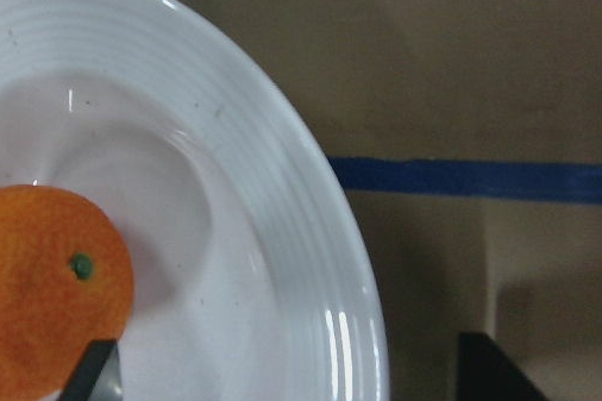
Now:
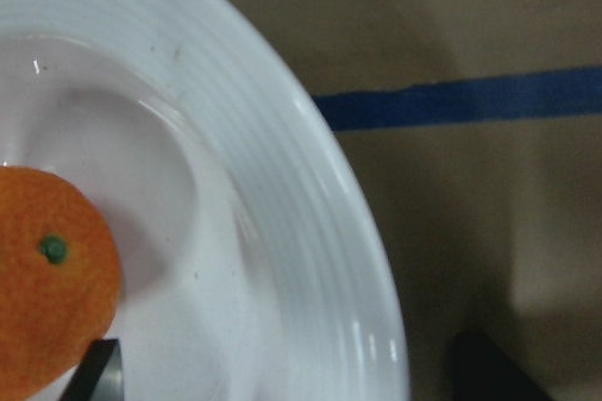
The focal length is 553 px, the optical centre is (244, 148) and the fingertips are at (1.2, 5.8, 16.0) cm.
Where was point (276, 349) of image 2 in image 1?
[271, 375]
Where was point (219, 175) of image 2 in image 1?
[236, 216]
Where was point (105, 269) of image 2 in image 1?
[123, 288]
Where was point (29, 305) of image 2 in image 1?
[57, 314]
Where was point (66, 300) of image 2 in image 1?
[88, 313]
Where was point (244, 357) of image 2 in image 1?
[240, 380]
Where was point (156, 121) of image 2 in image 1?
[183, 161]
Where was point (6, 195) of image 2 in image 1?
[46, 214]
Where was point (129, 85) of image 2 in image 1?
[164, 127]
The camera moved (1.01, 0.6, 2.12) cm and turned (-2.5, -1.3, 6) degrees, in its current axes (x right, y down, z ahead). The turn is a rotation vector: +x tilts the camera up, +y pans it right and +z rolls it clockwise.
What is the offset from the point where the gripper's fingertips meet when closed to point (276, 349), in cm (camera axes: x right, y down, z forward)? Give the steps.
Match in image 1: (271, 375)
Lens distortion: small
With the camera's turn undone = (271, 375) rotated by (2.5, 1.3, -6) degrees = (305, 343)
Disparity in x = 305 - 276 = 29 px
Pixels from centre = 305 - 244 = 61 px
Depth = (focal length * move right - pixels from centre * move ahead) / disparity = (553 * 1.01 - 61 * 2.12) / 29 = (558.53 - 129.32) / 29 = 429.21 / 29 = 14.8 cm
Right of the camera = (x - centre x) * depth / focal length = (276 - 244) * 14.8 / 553 = 0.9 cm
Down from the camera = (y - centre y) * depth / focal length = (349 - 148) * 14.8 / 553 = 5.4 cm
From the fingertips = (right, down, depth) - fingertips = (0.9, 5.4, 14.8) - (1.2, 5.8, 16.0) = (-0.3, -0.4, -1.2) cm
Would the fingertips close on that exact spot? yes
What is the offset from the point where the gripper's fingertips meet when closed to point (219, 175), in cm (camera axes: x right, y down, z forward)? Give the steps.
Match in image 1: (236, 216)
Lens distortion: small
With the camera's turn undone = (236, 216) rotated by (2.5, 1.3, -6) degrees = (254, 191)
Disparity in x = 254 - 219 = 35 px
Pixels from centre = 254 - 244 = 10 px
Depth = (focal length * move right - pixels from centre * move ahead) / disparity = (553 * 1.01 - 10 * 2.12) / 35 = (558.53 - 21.2) / 35 = 537.33 / 35 = 15.4 cm
Right of the camera = (x - centre x) * depth / focal length = (219 - 244) * 15.4 / 553 = -0.7 cm
Down from the camera = (y - centre y) * depth / focal length = (175 - 148) * 15.4 / 553 = 0.8 cm
From the fingertips = (right, down, depth) - fingertips = (-0.7, 0.8, 15.4) - (1.2, 5.8, 16.0) = (-1.9, -5.0, -0.6) cm
Would the fingertips close on that exact spot? no
